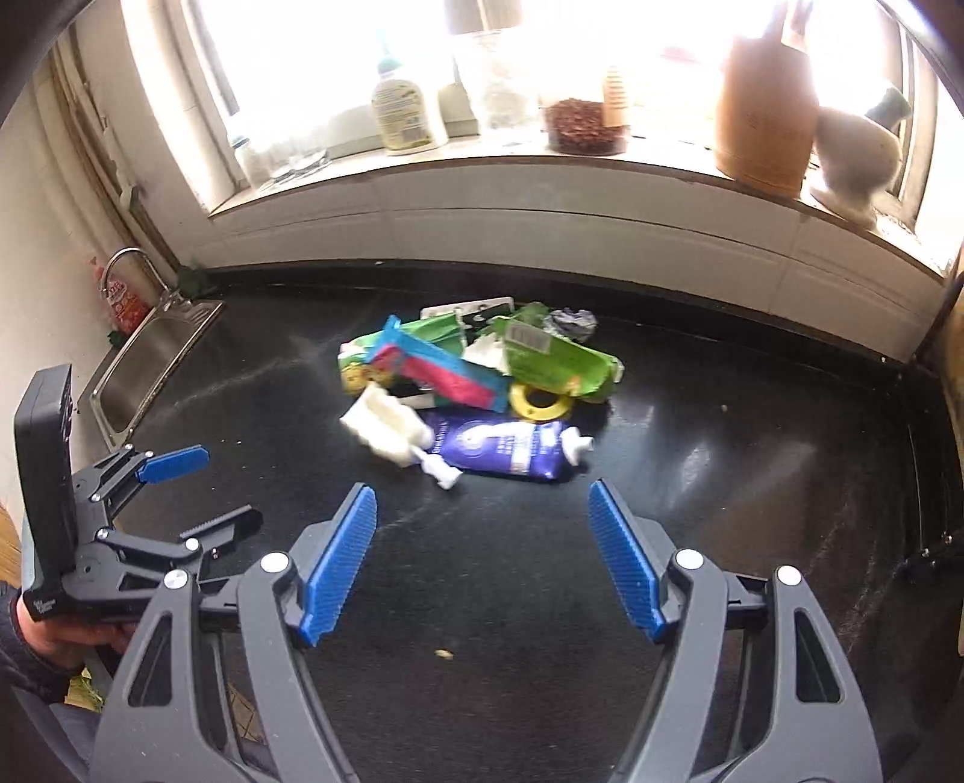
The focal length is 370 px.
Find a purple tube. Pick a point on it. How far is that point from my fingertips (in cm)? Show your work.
Where the fingertips would meet: at (486, 497), depth ≈ 12.9 cm
Purple tube: at (483, 441), depth ≈ 30.8 cm
Ahead = object depth − fingertip depth = 30.8 − 12.9 = 17.9 cm
Right of the fingertips ≈ -0.1 cm
Down from the fingertips ≈ 0.2 cm
Total distance = √(ahead² + right² + down²) = √(17.9² + (-0.1)² + 0.2²) = 17.9 cm
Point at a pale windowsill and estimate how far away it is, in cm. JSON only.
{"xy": [670, 159], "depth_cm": 24.7}
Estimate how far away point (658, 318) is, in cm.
35.4
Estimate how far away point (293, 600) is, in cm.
6.6
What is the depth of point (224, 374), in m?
0.46
